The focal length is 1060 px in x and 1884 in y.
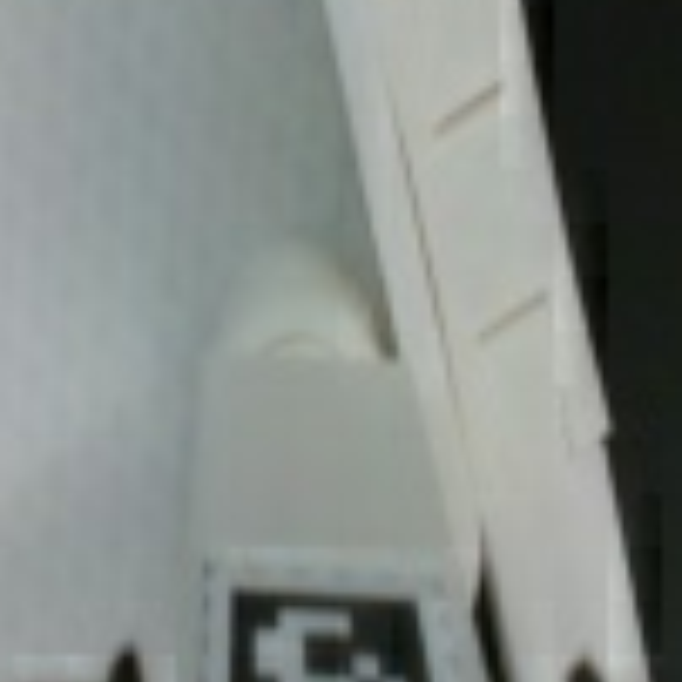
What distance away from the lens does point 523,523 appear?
0.174m

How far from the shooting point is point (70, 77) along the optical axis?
184 mm

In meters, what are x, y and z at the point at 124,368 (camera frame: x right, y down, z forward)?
(-0.039, 0.003, 0.192)

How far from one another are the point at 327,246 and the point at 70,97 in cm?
4.8

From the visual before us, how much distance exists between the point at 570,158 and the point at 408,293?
0.146ft

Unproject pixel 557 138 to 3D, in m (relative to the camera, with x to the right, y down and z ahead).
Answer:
(0.039, -0.021, 0.194)

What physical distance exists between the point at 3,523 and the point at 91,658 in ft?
0.070

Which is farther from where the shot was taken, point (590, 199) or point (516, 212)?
point (590, 199)

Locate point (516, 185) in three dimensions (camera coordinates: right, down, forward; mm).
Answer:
(27, -14, 166)

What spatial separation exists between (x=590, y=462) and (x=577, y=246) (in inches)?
1.26

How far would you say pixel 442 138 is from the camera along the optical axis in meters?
0.165

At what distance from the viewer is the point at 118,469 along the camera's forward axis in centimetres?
19.5

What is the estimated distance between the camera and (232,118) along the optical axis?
187 millimetres

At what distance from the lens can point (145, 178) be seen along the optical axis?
0.188 metres

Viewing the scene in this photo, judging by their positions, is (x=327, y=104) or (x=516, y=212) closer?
(x=516, y=212)

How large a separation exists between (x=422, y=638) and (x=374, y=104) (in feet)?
0.224

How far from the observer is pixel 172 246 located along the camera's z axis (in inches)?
7.46

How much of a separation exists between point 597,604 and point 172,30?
90 millimetres

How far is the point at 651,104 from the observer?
195 millimetres

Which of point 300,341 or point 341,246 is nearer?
point 300,341

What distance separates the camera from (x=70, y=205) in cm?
18.8
